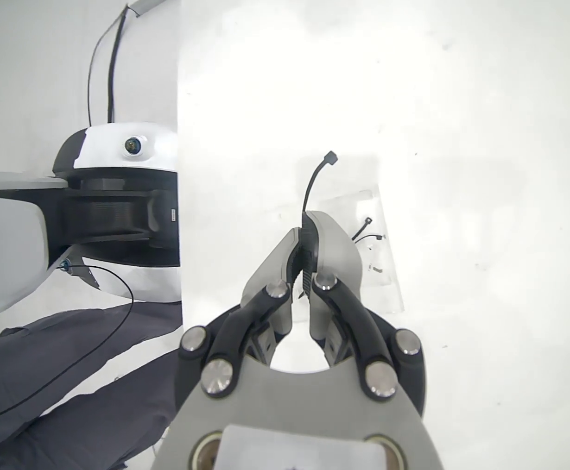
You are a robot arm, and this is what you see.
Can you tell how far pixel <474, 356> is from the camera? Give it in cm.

17.9 centimeters

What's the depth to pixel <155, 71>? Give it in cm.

107.2 centimeters

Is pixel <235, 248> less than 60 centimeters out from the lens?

yep

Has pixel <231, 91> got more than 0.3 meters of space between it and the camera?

nope

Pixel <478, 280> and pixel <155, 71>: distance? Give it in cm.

147.9 centimeters

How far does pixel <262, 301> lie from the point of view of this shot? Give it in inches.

3.3 inches

